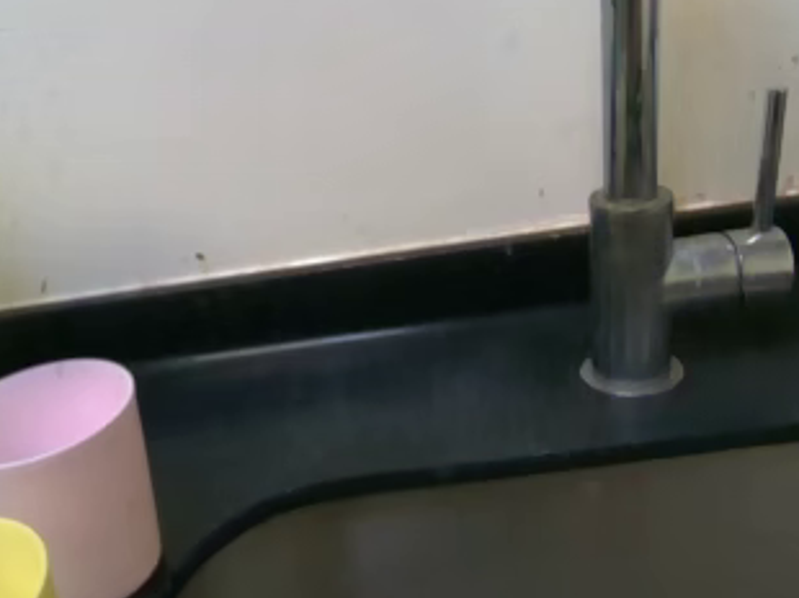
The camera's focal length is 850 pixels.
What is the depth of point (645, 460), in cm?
36.9
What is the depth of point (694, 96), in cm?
47.1
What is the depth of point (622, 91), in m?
0.36
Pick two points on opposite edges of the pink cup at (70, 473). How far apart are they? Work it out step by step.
True span ≈ 10.2 cm
Edge pixels: (8, 376), (142, 584)
Apparent span = √((142 − 8)² + (584 − 376)²) = 247 px
